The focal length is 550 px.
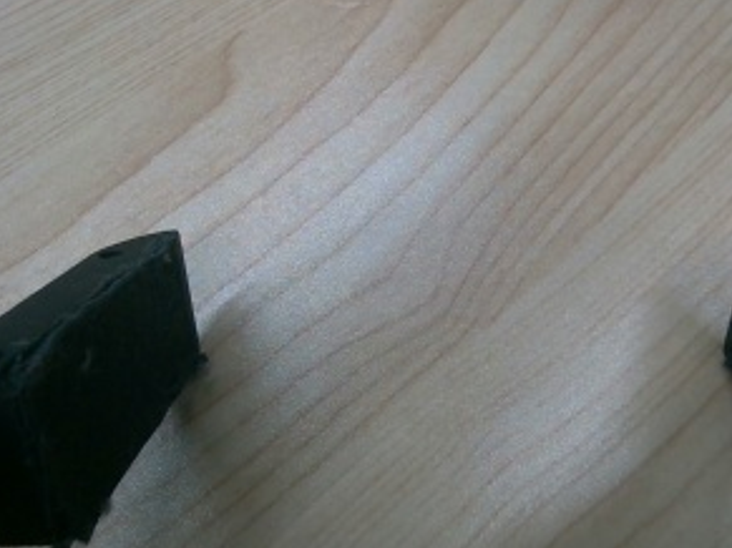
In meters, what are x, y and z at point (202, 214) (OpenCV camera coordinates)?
(-0.032, -0.012, 0.110)

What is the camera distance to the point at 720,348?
9.2cm

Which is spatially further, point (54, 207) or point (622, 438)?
point (54, 207)

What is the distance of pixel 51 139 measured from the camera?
0.394 ft

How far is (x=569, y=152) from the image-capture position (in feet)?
0.359

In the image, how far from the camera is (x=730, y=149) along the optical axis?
0.107 metres

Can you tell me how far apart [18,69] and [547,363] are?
129mm

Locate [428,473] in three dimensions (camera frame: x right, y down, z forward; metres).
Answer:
(0.010, 0.033, 0.089)

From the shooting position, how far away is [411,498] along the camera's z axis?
0.088 meters

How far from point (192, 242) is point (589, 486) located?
8.3 centimetres

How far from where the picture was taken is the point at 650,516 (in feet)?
0.273

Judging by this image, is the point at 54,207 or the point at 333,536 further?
the point at 54,207

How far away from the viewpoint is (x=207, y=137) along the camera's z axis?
117mm

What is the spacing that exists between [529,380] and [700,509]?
3.3 cm

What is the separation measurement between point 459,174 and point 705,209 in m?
0.050

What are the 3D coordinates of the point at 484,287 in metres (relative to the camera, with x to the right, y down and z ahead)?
(0.022, 0.003, 0.100)

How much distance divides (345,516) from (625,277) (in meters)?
0.065

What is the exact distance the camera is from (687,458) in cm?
8.6

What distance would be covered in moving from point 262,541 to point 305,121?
0.261 feet

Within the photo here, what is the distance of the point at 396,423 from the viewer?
0.092m
